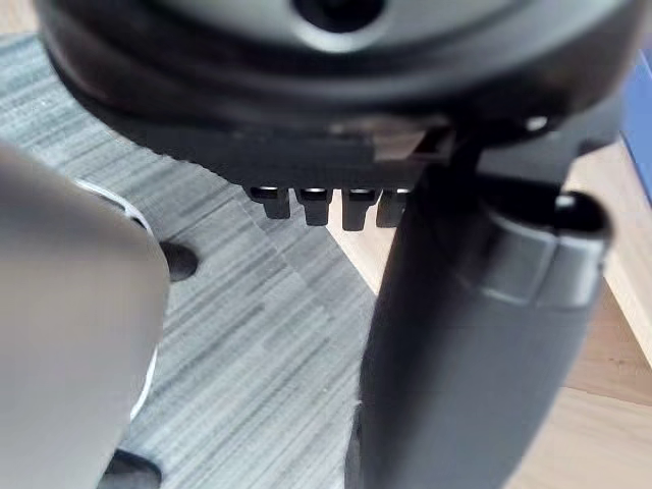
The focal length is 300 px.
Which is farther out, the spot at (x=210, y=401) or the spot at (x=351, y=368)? the spot at (x=351, y=368)
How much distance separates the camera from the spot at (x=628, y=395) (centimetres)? About 33.3 cm.
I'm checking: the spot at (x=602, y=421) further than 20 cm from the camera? Yes.
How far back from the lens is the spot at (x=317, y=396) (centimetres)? That's 61.6 cm.
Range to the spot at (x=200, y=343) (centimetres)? The camera is 53.9 cm from the spot at (x=200, y=343).
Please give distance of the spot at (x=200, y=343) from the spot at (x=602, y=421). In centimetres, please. 59.1 cm
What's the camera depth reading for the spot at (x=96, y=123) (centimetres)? The spot at (x=96, y=123) sits about 50.3 cm away.
